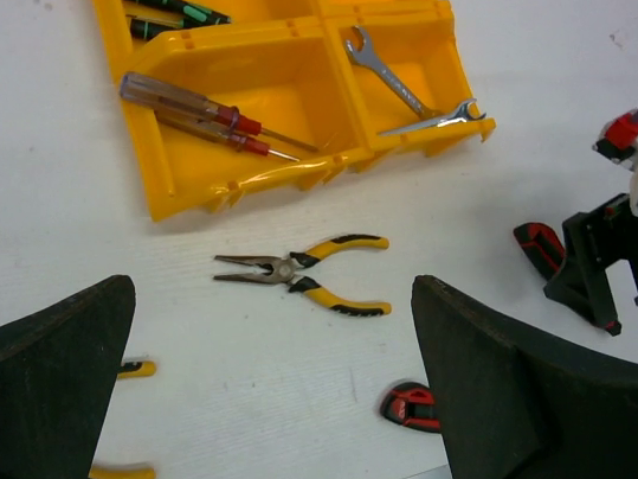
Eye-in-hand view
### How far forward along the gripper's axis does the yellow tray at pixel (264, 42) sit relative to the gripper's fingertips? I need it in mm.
266mm

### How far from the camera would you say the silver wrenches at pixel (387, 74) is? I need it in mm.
419mm

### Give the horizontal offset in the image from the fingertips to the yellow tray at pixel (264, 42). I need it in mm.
14mm to the left

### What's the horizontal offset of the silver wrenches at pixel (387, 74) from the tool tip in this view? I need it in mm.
95mm to the right

